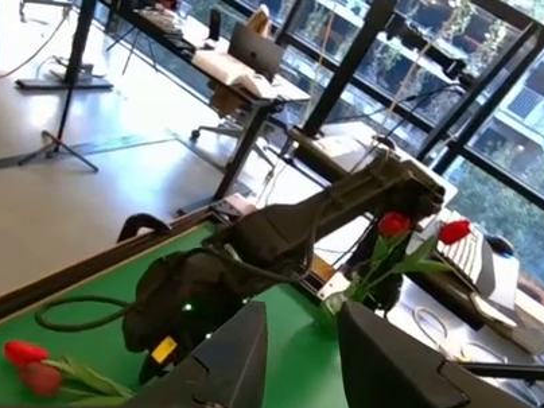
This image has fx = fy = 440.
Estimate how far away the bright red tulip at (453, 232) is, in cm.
59.1
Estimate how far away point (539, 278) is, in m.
3.337
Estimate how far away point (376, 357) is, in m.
0.077
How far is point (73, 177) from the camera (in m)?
2.227
